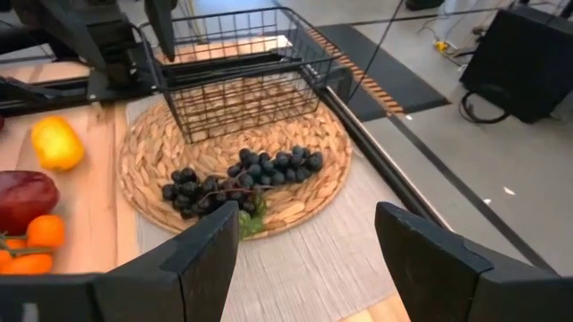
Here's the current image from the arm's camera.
<question>Tell me how far it is between pixel (174, 241) and pixel (102, 138).
[A] 241 millimetres
[B] 500 millimetres
[C] 1038 millimetres
[D] 116 millimetres</question>
<answer>[B] 500 millimetres</answer>
<question>Depth check: is pixel (319, 103) in front of pixel (457, 134) from the camera's point of view?
[A] No
[B] Yes</question>
<answer>[B] Yes</answer>
<question>Pixel (515, 148) vs pixel (174, 241): is the first one nearer the camera?
[A] No
[B] Yes</question>
<answer>[A] No</answer>
<question>Checking: how far is pixel (415, 110) from my camera right now?
[A] 2005 millimetres
[B] 3139 millimetres
[C] 1281 millimetres</question>
<answer>[A] 2005 millimetres</answer>
<question>Which sits closer to the camera, pixel (102, 138) or pixel (88, 233), in this frame?
[A] pixel (102, 138)
[B] pixel (88, 233)</question>
<answer>[B] pixel (88, 233)</answer>
